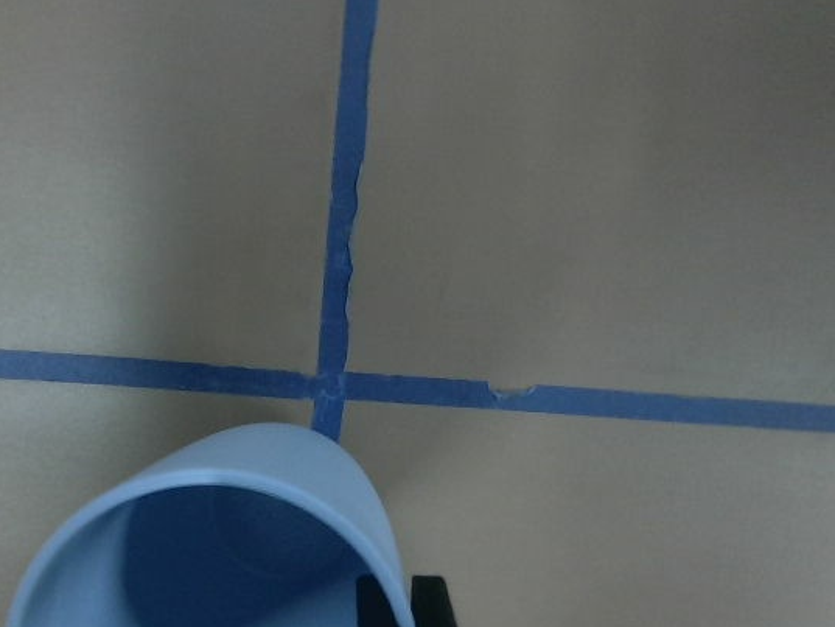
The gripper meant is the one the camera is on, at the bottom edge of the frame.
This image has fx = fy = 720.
required lateral move for the cup near (207, 573)	left
jaw tips to the cup near (207, 573) forward along the gripper's pointing direction (meters)	0.062
